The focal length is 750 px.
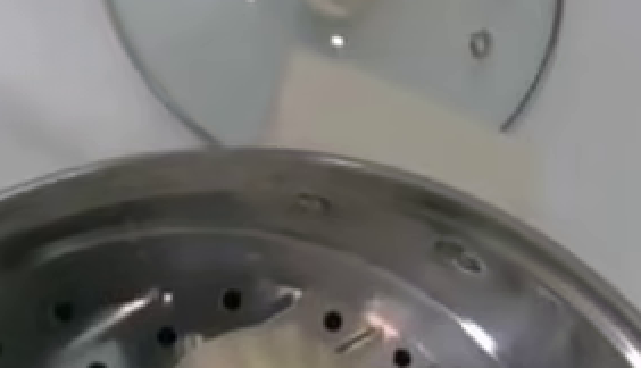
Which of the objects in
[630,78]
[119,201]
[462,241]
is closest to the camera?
[119,201]

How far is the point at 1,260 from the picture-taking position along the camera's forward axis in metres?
0.201

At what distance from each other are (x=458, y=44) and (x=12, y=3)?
25.2 cm

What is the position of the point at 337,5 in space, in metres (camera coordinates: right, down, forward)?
(0.008, -0.096, 0.428)

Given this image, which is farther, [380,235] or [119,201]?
[380,235]

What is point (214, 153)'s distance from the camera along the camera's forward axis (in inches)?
7.06

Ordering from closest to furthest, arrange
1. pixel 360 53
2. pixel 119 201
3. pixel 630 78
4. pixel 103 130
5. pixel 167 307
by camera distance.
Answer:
1. pixel 119 201
2. pixel 167 307
3. pixel 103 130
4. pixel 360 53
5. pixel 630 78

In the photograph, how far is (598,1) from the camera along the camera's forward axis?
50.8 cm

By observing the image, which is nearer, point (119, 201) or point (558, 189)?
point (119, 201)

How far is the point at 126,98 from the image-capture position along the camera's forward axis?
1.298 ft

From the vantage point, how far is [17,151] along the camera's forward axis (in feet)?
1.218

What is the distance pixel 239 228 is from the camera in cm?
23.8

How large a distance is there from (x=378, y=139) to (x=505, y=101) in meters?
0.251

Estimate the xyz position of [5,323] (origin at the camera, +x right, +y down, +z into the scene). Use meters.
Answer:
(-0.097, 0.042, 0.219)

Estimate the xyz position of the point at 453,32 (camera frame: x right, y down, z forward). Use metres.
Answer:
(0.077, -0.087, 0.466)

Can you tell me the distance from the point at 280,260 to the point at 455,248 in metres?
0.061

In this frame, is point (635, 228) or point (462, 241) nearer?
point (462, 241)

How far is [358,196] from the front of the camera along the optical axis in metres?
0.203

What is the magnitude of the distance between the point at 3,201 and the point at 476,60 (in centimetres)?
35.4

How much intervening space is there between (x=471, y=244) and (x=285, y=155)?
60mm

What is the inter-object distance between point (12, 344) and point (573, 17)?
0.406 m

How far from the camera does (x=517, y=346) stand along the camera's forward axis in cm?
23.9

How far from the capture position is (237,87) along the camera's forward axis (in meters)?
0.415
